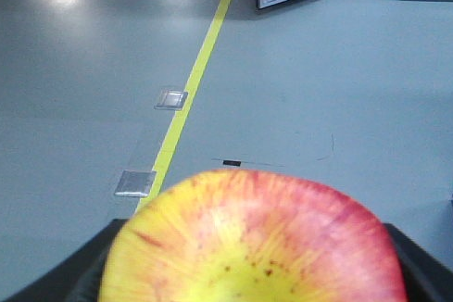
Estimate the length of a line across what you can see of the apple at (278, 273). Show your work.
Actual size ≈ 5.9 cm
Opposite edges: (104, 273), (400, 273)
Size in pixels = 400 - 104 = 296 px
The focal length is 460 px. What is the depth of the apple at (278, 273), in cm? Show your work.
Distance = focal length * actual size / size in pixels = 460 * 5.9 / 296 = 9.2 cm
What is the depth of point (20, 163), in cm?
171.0
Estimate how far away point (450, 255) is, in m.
1.321
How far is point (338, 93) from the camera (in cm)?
187.6
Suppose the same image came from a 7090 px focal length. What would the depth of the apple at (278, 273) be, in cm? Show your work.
Distance = focal length * actual size / size in pixels = 7090 * 5.9 / 296 = 141.3 cm
